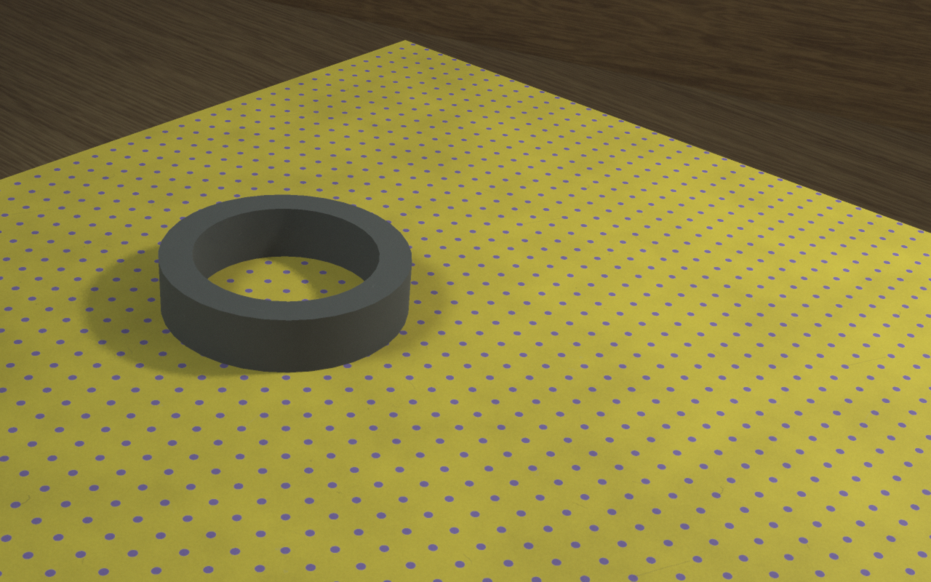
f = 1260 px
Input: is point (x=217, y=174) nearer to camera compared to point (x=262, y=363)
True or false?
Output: False.
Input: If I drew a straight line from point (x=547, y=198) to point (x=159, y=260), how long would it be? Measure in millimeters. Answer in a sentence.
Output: distance from point (x=547, y=198) to point (x=159, y=260) is roughly 210 millimetres
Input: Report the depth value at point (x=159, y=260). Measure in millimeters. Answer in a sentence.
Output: The camera depth at point (x=159, y=260) is 502 millimetres.
